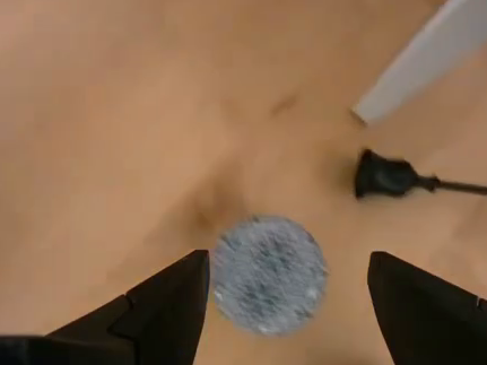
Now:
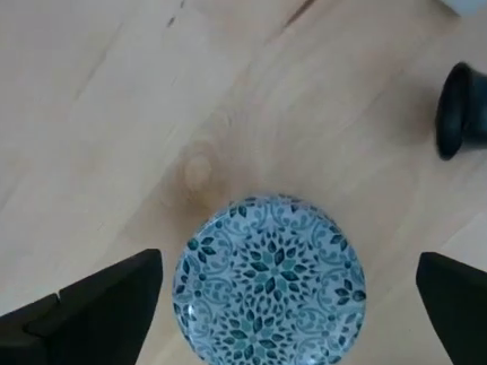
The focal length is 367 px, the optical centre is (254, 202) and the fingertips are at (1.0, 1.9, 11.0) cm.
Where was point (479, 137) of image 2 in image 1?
[375, 188]
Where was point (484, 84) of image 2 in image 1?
[377, 160]
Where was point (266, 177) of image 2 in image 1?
[251, 205]
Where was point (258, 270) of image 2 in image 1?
[265, 255]
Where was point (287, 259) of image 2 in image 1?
[282, 249]
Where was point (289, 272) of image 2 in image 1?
[283, 257]
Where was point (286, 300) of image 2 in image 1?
[281, 274]
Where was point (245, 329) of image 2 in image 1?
[255, 292]
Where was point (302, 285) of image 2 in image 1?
[290, 265]
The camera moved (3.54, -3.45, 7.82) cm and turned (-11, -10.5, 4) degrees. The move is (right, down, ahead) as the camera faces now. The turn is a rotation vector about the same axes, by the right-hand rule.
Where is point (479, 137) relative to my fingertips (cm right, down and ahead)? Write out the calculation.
Match in image 1: (375, 188)
Lens distortion: small
With the camera's turn undone = (375, 188) rotated by (11, 10.5, -4) degrees = (456, 100)
Parallax in y = 100 - 137 = -37 px
Pixels from centre = 100 - 202 = -102 px
Depth = (focal length * move down - pixels from centre * move ahead) / parallax = (367 * (-3.45) - (-102) * 7.82) / (-37) = (-1266.15 - (-797.64)) / (-37) = -468.51 / (-37) = 12.7 cm
Right of the camera = (x - centre x) * depth / focal length = (479 - 254) * 12.7 / 367 = 7.8 cm
Down from the camera = (y - centre y) * depth / focal length = (137 - 202) * 12.7 / 367 = -2.2 cm
Offset = (right, down, depth) - fingertips = (7.8, -2.2, 12.7) - (1.0, 1.9, 11.0) = (6.8, -4.1, 1.7) cm
Between the fingers? no
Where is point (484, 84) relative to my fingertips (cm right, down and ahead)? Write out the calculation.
Match in image 1: (377, 160)
Lens distortion: small
With the camera's turn undone = (377, 160) rotated by (11, 10.5, -4) degrees = (459, 67)
Parallax in x = 459 - 484 = -25 px
Pixels from centre = 459 - 254 = 205 px
Depth = (focal length * move right - pixels from centre * move ahead) / parallax = (367 * 3.54 - 205 * 7.82) / (-25) = (1299.18 - 1603.1) / (-25) = -303.92 / (-25) = 12.2 cm
Right of the camera = (x - centre x) * depth / focal length = (484 - 254) * 12.2 / 367 = 7.6 cm
Down from the camera = (y - centre y) * depth / focal length = (84 - 202) * 12.2 / 367 = -3.9 cm
Offset = (right, down, depth) - fingertips = (7.6, -3.9, 12.2) - (1.0, 1.9, 11.0) = (6.6, -5.8, 1.2) cm
Between the fingers? no
